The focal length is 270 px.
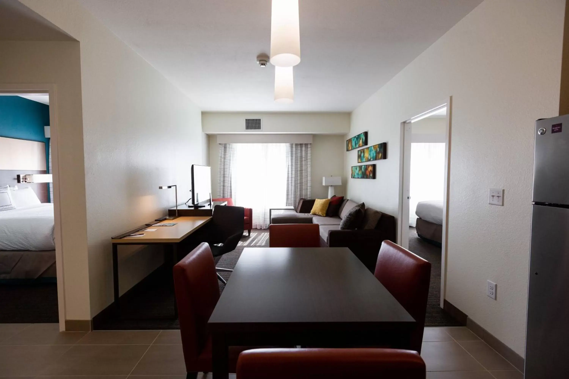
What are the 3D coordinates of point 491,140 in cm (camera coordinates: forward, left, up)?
(202, -152, 36)

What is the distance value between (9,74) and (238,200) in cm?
465

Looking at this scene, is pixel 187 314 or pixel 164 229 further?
pixel 164 229

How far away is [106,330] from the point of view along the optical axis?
2.29 m

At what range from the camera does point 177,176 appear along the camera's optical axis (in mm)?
4277

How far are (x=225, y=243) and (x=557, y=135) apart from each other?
2785mm

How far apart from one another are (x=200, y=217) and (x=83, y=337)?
1.78 meters

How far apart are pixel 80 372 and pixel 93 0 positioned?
2.64 metres

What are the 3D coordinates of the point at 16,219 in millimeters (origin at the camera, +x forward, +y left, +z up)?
(3189, 3112, -347)

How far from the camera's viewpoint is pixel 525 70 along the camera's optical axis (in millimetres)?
1739

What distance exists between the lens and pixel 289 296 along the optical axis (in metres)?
1.22

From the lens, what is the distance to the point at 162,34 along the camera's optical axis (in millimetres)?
2559

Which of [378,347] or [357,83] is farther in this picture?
[357,83]

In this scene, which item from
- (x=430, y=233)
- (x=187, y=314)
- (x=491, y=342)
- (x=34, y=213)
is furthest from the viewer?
(x=430, y=233)

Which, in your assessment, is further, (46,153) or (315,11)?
(46,153)

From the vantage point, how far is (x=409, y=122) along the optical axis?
347 centimetres

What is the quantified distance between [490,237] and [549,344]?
89 centimetres

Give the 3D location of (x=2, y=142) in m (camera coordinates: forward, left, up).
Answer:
(4.46, 4.58, 0.77)

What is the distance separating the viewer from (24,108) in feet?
16.1

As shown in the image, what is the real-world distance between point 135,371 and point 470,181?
2.84 meters

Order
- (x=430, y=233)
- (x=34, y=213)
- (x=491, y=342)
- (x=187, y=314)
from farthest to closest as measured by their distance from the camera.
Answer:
(x=430, y=233), (x=34, y=213), (x=491, y=342), (x=187, y=314)

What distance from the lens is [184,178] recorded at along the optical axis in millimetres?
4633

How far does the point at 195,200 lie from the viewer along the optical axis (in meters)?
4.01
